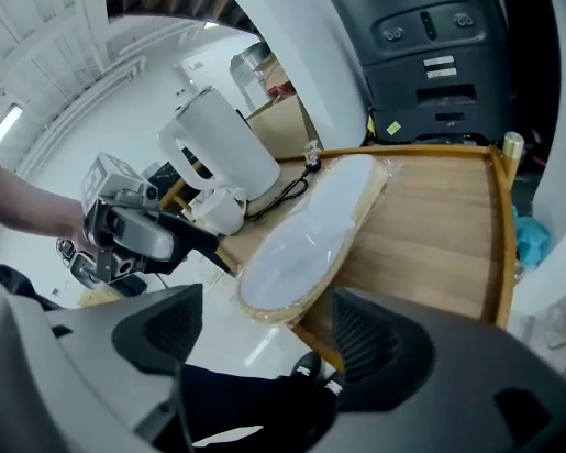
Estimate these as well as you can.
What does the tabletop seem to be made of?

Wood or wood-look laminate

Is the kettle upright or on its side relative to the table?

Upright

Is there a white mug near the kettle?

Yes, a white mug is beside the kettle.

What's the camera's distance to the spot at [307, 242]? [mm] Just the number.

178

